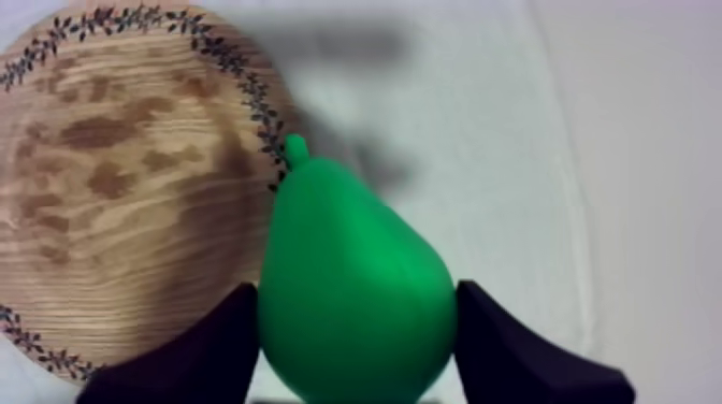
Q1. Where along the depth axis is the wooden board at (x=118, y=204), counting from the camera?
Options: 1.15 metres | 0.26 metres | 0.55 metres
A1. 0.26 metres

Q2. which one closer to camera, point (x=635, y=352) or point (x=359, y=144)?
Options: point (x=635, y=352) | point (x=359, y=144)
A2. point (x=359, y=144)

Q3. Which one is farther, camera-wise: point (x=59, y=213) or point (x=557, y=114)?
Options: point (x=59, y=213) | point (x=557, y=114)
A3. point (x=557, y=114)

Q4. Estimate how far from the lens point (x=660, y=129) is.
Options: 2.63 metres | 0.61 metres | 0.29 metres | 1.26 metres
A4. 0.29 metres

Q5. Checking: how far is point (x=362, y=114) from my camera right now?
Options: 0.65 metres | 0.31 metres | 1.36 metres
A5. 0.31 metres

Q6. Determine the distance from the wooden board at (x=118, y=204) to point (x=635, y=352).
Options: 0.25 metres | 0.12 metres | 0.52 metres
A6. 0.52 metres

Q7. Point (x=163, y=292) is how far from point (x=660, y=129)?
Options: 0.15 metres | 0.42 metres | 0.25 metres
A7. 0.42 metres

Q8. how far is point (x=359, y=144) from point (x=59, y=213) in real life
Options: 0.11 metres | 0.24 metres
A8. 0.24 metres

